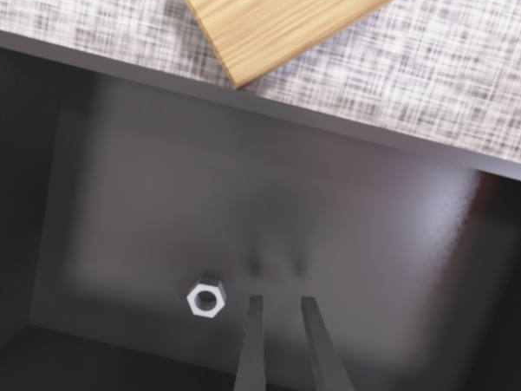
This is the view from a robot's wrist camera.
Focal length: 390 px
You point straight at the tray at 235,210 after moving 1.8 cm to the left and 3.1 cm up.
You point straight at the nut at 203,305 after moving 3.0 cm to the left and 0.8 cm down.
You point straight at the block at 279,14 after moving 0.3 cm to the left and 9.7 cm up.
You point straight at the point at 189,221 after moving 3.5 cm to the left and 2.6 cm up.
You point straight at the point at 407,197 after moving 4.7 cm to the right and 3.6 cm up.
